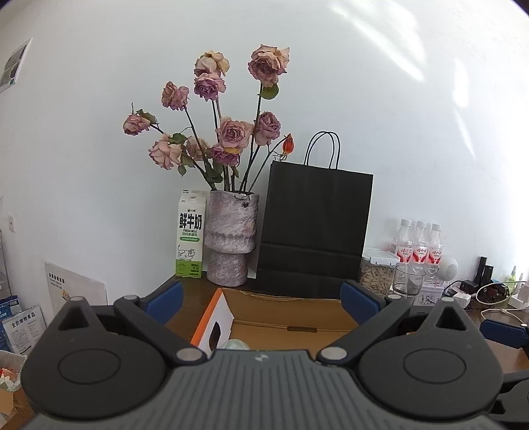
The black paper bag located at (316, 212) is the target; the vertical direction the cardboard box located at (263, 321) needs to travel in the image is up.
The vertical direction in the picture that takes the cardboard box located at (263, 321) to the milk carton located at (191, 206) is up.
Which way the black paper bag located at (316, 212) moves to reach the milk carton located at (191, 206), left or right in the image: left.
